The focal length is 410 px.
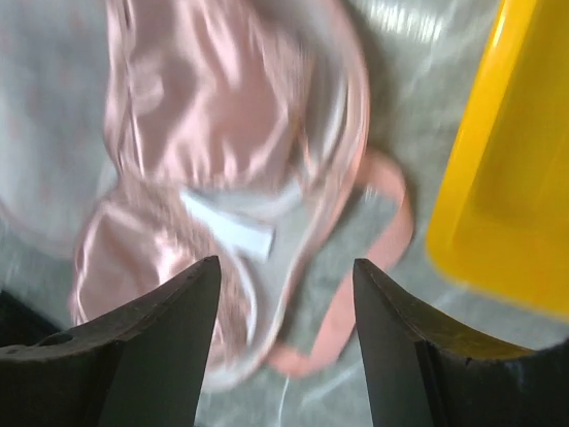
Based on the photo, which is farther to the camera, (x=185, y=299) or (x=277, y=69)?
(x=277, y=69)

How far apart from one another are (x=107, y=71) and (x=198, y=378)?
27.4cm

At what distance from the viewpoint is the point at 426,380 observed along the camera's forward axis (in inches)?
2.40

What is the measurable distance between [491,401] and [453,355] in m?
0.01

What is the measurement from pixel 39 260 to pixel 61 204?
0.292ft

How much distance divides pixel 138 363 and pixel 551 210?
0.684 feet

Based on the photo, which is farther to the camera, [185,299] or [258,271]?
[258,271]

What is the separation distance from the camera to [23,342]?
0.47 metres

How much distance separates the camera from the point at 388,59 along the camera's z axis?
0.22m

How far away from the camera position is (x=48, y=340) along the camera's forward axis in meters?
0.08

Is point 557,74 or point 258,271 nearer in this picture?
point 557,74

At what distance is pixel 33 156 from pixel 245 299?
10.21 inches

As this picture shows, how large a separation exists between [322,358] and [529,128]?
0.677 ft

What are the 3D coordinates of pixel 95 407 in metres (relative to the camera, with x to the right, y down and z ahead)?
(-0.029, 0.030, 0.062)

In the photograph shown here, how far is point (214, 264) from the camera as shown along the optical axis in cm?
14.2

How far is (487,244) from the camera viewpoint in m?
0.19

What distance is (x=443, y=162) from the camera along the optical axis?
0.22 meters

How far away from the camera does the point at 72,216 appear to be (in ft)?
1.27

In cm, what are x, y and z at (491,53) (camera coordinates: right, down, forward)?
(7.6, -5.9, 14.6)

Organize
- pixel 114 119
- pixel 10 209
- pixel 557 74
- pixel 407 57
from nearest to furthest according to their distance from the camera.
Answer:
pixel 557 74 → pixel 407 57 → pixel 114 119 → pixel 10 209

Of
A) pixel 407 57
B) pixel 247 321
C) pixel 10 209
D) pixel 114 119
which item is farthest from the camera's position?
pixel 10 209

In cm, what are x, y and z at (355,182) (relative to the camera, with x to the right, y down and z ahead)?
(4.4, -1.9, 25.0)

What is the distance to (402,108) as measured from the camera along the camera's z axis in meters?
0.23
